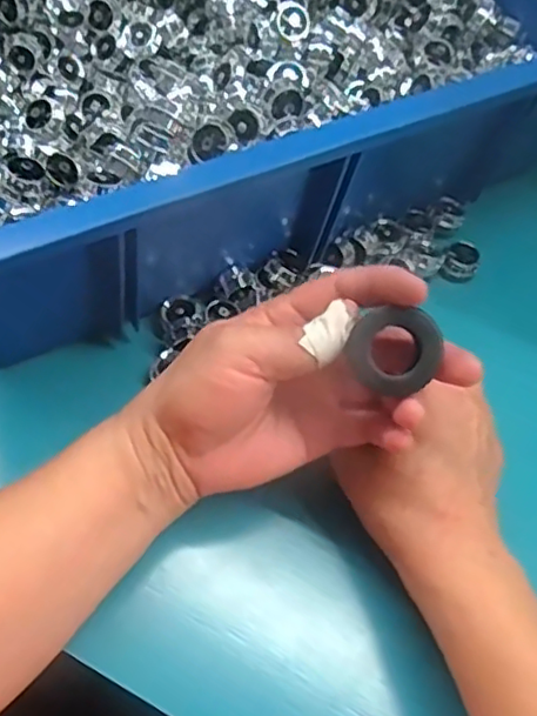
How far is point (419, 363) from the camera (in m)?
0.28
